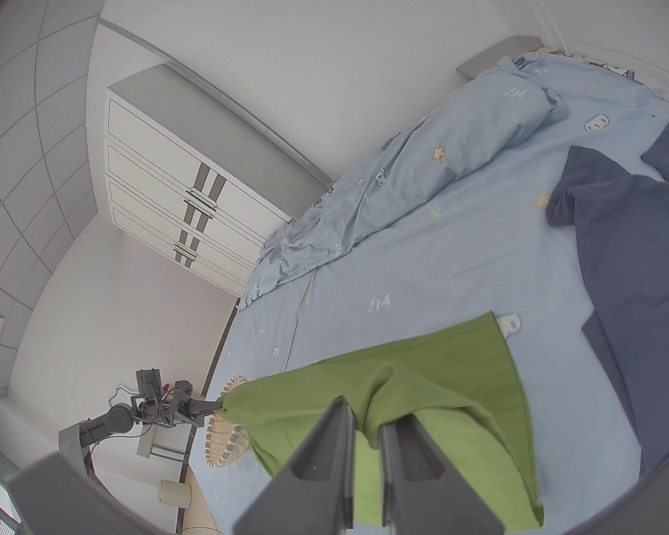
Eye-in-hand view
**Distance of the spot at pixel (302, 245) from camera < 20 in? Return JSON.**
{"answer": false}

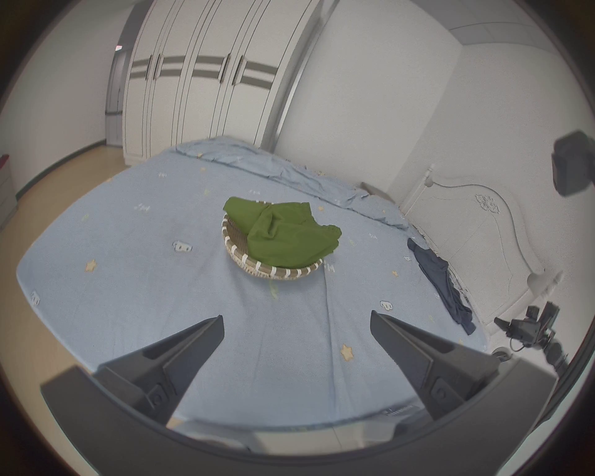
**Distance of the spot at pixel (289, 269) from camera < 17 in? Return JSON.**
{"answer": true}

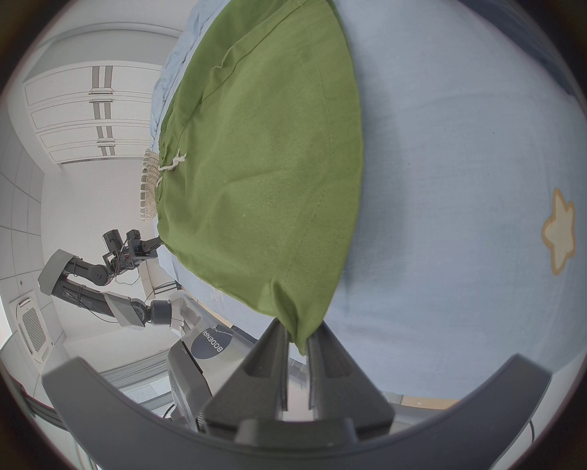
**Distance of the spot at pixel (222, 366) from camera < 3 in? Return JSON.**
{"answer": false}

